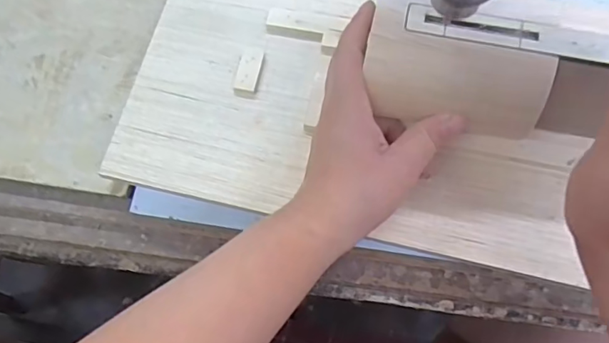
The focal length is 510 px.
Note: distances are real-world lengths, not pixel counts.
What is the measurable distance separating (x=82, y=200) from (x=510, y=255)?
11.83 inches

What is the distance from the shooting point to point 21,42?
0.411m

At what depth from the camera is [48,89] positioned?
1.293ft

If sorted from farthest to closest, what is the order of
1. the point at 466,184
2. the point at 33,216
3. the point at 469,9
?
1. the point at 33,216
2. the point at 466,184
3. the point at 469,9

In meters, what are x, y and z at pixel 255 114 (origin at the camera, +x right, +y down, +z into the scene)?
(-0.035, -0.040, 0.362)

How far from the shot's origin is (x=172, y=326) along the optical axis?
24.8 cm

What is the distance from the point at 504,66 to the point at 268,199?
0.162 meters

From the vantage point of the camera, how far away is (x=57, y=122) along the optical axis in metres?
0.385

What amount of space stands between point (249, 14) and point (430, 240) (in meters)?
0.214

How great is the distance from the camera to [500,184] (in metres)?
0.338

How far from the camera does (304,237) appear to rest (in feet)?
0.895

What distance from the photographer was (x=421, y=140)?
0.293m

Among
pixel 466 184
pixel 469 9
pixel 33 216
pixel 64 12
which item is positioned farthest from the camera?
pixel 64 12

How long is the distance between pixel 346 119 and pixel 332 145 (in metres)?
0.016

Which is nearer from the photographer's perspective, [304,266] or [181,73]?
[304,266]

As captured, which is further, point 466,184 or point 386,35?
point 466,184

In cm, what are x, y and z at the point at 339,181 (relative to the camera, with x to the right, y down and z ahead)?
(1.8, 0.5, 28.0)

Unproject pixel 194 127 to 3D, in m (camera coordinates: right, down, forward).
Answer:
(-0.078, -0.031, 0.359)

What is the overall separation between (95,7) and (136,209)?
7.22 inches

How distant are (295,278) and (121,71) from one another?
0.235m

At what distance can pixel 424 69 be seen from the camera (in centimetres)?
29.5

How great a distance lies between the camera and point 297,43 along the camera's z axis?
384 millimetres

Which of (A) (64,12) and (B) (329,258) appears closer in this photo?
(B) (329,258)
